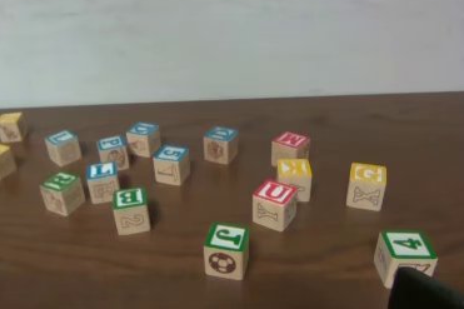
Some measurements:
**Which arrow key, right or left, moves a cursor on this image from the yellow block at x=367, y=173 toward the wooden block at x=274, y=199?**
left

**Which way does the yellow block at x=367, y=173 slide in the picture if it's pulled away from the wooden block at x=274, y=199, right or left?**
right

